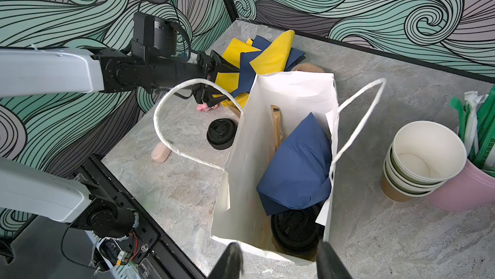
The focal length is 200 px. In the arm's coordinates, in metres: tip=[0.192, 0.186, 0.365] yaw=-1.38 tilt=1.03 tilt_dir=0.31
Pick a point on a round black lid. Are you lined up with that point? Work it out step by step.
Round black lid: at (295, 231)
Where the gripper would land if lowered straight down: (311, 266)
Offset right in the image ~ -0.013 m
Offset up in the image ~ 0.040 m
Image right, in the arm's axes = (cos(yaw), sin(yaw)) = (cos(-1.38), sin(-1.38)) = (0.190, -0.982)
Image up, in the arm's axes = (-sin(yaw), cos(yaw)) = (0.982, 0.190)
Move = offset right * image right + offset up * image up = -0.013 * (0.190, -0.982) + 0.040 * (0.982, 0.190) = (0.037, 0.020) m
Target = tip + move = (0.192, 0.186) + (0.037, 0.020) = (0.229, 0.206) m
Distance to move = sqrt(0.037**2 + 0.020**2) = 0.042 m
Lined up (within 0.02 m)? 0.042 >= 0.02, so no
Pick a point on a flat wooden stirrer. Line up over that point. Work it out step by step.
Flat wooden stirrer: at (276, 125)
Where the gripper would land if lowered straight down: (311, 266)
Offset right in the image ~ -0.034 m
Offset up in the image ~ 0.205 m
Image right, in the arm's axes = (cos(yaw), sin(yaw)) = (cos(-1.38), sin(-1.38)) = (0.190, -0.982)
Image up, in the arm's axes = (-sin(yaw), cos(yaw)) = (0.982, 0.190)
Move = offset right * image right + offset up * image up = -0.034 * (0.190, -0.982) + 0.205 * (0.982, 0.190) = (0.195, 0.072) m
Target = tip + move = (0.192, 0.186) + (0.195, 0.072) = (0.387, 0.258) m
Distance to move = sqrt(0.195**2 + 0.072**2) = 0.208 m
Lined up before moving (within 0.02 m)? 0.208 >= 0.02, so no
